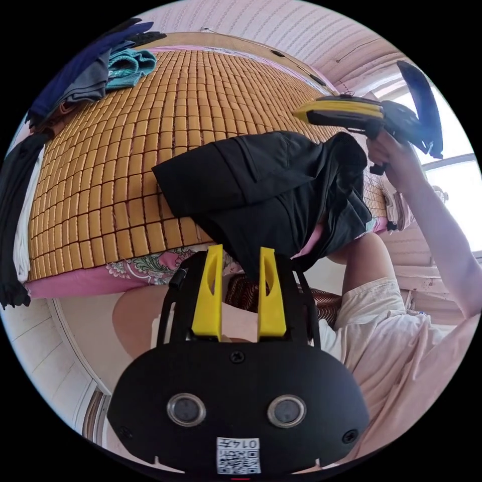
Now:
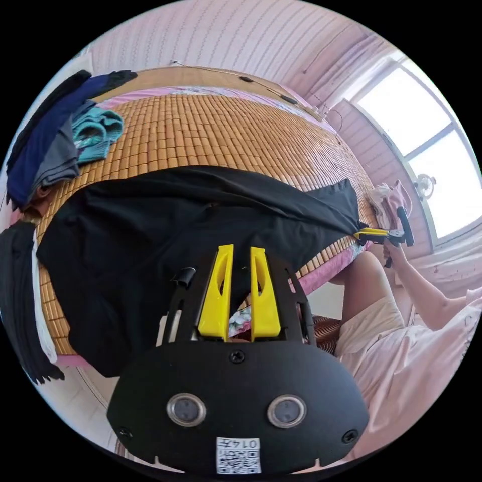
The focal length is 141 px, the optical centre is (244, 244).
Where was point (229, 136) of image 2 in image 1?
[258, 89]
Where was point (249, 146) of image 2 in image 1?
[276, 101]
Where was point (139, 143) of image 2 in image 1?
[170, 77]
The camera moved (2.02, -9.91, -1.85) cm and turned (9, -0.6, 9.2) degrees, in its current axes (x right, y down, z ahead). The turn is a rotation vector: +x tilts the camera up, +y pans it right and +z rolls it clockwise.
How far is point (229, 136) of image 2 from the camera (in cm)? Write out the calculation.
Same point in image 1: (258, 89)
Lens distortion: too large to triangulate
Depth ≈ 35.6 cm
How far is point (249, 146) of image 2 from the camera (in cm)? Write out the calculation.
Same point in image 1: (276, 101)
Lens distortion: too large to triangulate
Depth ≈ 37.2 cm
